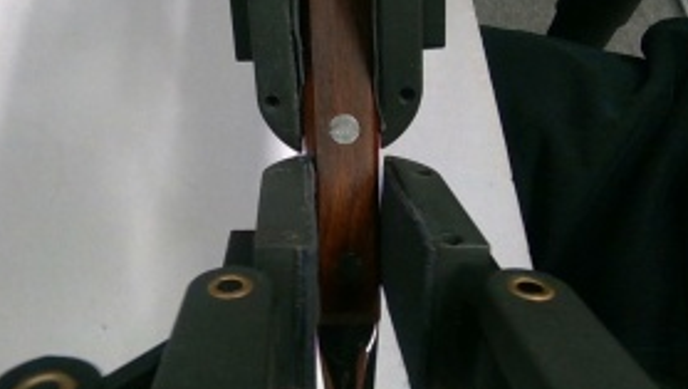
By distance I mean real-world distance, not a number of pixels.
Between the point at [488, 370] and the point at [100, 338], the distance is 0.117m.
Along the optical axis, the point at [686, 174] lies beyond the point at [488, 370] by 0.198m.
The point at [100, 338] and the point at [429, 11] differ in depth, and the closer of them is the point at [429, 11].
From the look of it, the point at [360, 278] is 0.091m from the camera.
